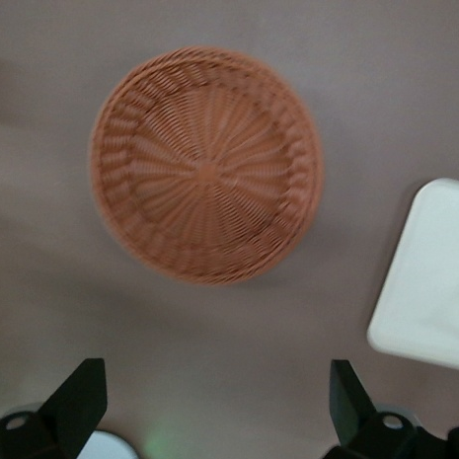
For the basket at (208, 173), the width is 28.8 cm.
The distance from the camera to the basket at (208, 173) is 51.7 cm.
